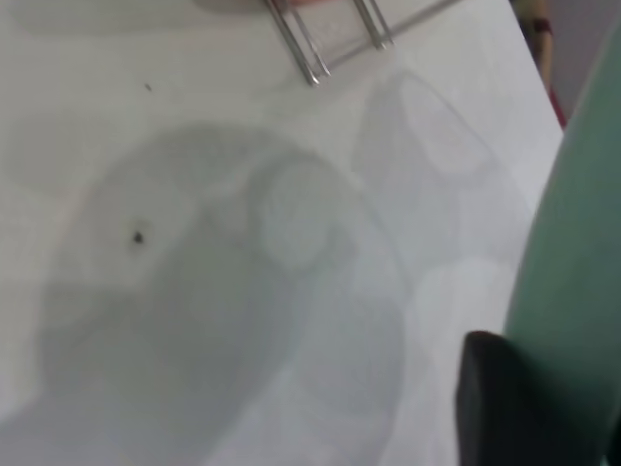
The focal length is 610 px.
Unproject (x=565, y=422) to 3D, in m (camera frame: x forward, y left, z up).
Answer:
(0.093, -0.039, -0.029)

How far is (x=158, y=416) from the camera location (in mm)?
221

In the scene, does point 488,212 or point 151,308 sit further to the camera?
point 488,212

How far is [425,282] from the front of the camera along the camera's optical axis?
384 millimetres

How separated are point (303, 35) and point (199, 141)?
111mm

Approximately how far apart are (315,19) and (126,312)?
8.28 inches

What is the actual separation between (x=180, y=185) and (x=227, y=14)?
0.316 ft

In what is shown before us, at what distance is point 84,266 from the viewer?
0.695 ft

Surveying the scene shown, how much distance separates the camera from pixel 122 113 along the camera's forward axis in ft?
0.780

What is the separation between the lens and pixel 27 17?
217 mm

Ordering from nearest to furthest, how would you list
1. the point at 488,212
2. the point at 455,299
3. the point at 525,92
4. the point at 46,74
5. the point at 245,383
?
the point at 46,74
the point at 245,383
the point at 455,299
the point at 488,212
the point at 525,92

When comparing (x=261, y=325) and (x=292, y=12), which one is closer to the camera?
(x=261, y=325)

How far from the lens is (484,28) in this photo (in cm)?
54.1

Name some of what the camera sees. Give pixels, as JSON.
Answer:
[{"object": "plate", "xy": [582, 242]}]

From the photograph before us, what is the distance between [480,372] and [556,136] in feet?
1.909

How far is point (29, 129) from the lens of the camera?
0.685ft

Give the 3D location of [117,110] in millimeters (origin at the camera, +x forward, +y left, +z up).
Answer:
(237, 73, 47)

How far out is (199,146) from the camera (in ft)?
0.864
